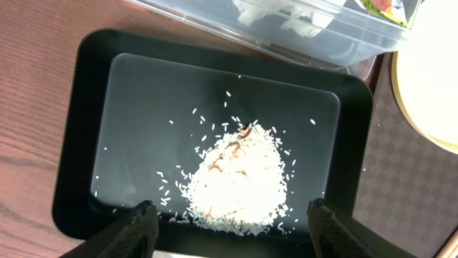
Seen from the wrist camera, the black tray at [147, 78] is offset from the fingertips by 86 millimetres to the left.
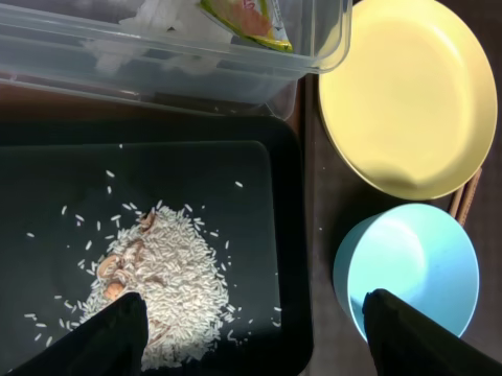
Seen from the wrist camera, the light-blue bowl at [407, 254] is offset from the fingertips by 135 millimetres to the right.
